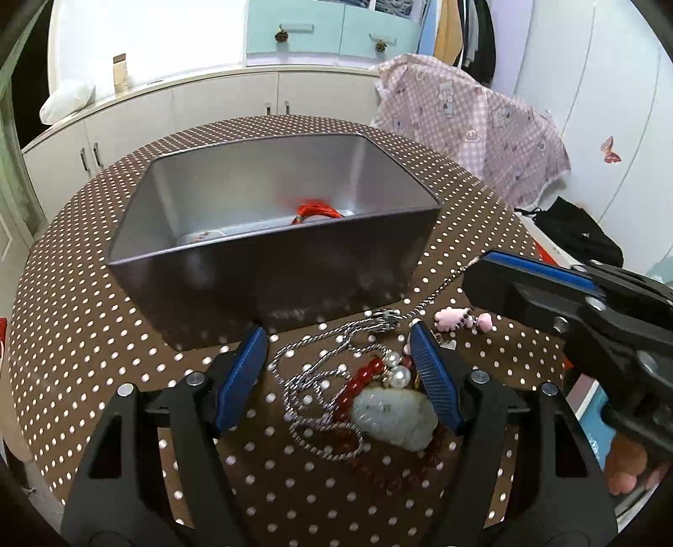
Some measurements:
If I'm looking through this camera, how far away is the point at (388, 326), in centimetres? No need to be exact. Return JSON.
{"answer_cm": 14}

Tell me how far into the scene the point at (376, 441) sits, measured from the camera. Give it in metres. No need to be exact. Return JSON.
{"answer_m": 0.09}

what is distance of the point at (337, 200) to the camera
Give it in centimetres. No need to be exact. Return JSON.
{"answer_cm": 19}

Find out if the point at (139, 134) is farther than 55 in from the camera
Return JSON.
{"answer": false}

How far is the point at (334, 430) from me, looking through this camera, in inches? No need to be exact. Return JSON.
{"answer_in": 4}

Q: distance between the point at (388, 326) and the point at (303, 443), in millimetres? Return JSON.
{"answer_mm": 76}

